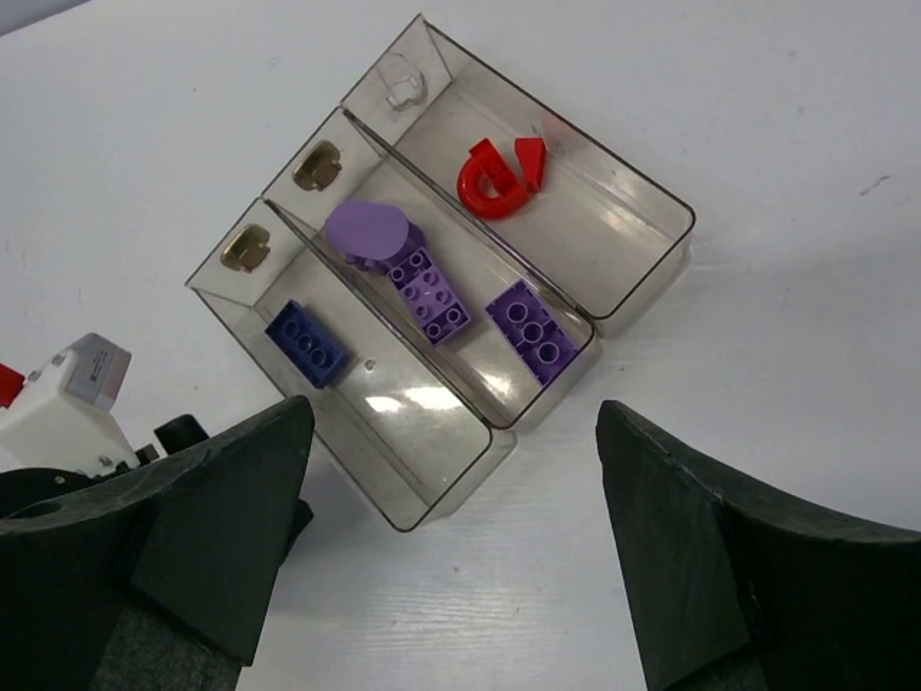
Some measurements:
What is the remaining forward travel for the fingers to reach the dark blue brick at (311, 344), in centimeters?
Roughly 17.2 cm.

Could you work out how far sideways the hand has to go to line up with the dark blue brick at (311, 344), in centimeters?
Roughly 10.9 cm left.

